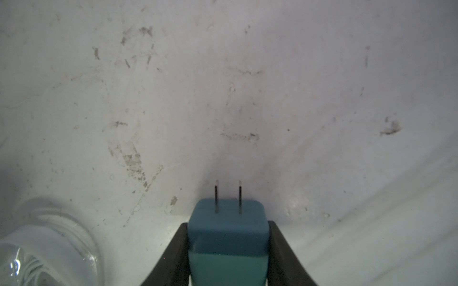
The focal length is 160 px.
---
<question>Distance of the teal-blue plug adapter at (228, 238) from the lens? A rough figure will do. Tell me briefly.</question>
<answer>About 79 millimeters.</answer>
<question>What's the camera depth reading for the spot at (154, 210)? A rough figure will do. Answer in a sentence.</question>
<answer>The depth is 111 millimeters.</answer>
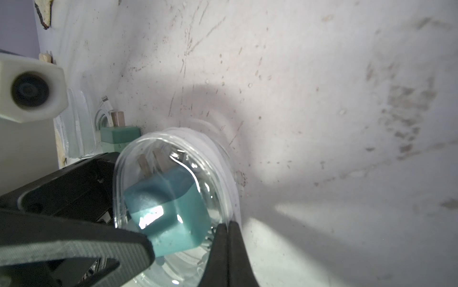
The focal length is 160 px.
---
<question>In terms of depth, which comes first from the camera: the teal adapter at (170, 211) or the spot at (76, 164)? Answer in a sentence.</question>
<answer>The closer one is the teal adapter at (170, 211).</answer>
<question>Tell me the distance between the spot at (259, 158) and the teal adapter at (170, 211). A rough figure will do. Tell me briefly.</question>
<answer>About 59 millimeters, straight-line.</answer>
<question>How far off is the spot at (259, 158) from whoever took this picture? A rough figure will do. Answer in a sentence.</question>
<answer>I'd say 99 millimeters.</answer>
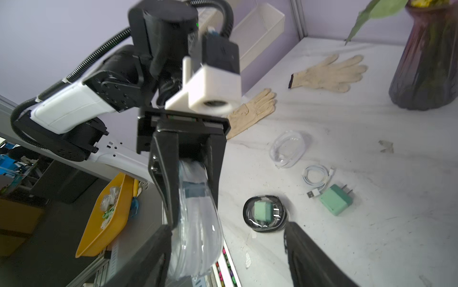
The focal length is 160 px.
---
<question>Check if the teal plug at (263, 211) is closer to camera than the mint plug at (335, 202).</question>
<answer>Nope.</answer>
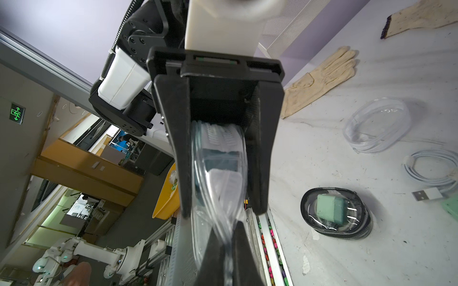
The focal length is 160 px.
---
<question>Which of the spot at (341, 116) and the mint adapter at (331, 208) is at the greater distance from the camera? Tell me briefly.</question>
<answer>Farther: the spot at (341, 116)</answer>
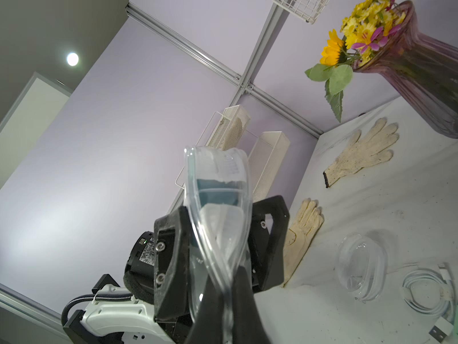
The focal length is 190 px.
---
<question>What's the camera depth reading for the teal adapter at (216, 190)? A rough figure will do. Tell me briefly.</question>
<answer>Roughly 99 millimeters.</answer>
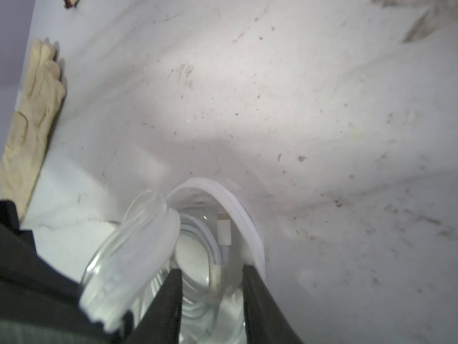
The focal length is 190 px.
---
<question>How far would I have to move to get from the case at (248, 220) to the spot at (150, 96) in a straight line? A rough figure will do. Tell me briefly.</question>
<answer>Just about 120 millimeters.</answer>
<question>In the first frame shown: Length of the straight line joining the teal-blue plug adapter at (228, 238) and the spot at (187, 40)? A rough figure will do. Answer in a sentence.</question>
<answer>I'd say 103 millimeters.</answer>
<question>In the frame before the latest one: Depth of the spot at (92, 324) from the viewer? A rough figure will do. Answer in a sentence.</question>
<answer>It's about 336 millimeters away.</answer>
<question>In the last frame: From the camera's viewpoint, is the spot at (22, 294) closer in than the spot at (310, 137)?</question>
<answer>Yep.</answer>
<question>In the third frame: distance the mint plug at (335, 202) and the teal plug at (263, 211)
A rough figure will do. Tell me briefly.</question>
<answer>Close to 152 millimeters.</answer>
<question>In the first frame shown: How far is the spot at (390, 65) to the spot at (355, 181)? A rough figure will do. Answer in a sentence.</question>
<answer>I'd say 61 millimeters.</answer>
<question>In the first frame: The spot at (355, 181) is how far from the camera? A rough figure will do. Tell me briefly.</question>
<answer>93 millimeters.</answer>
